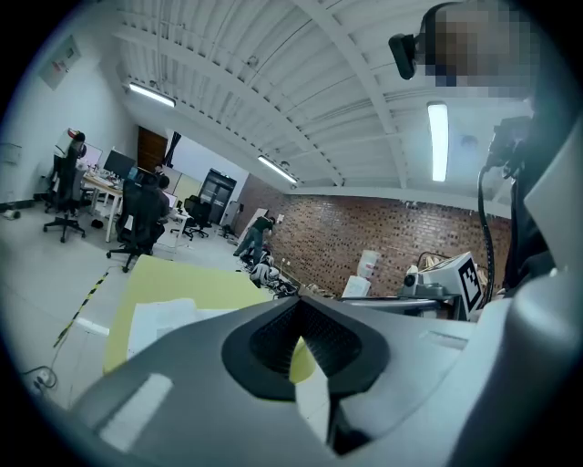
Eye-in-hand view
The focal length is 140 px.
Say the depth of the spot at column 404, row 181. Approx. 209.6cm
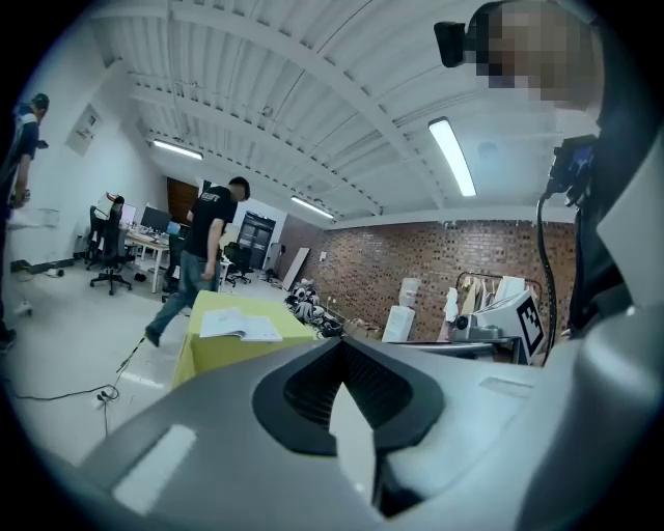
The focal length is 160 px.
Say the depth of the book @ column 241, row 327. Approx. 57.8cm
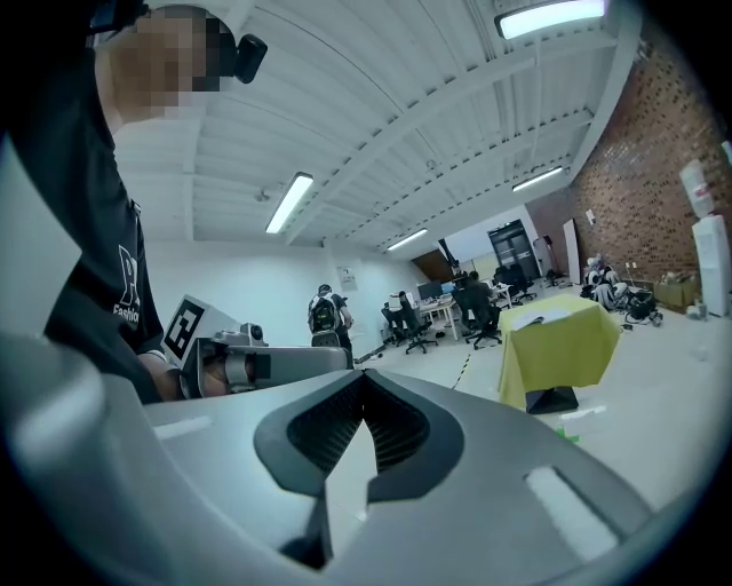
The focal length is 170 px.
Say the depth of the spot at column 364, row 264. Approx. 461.0cm
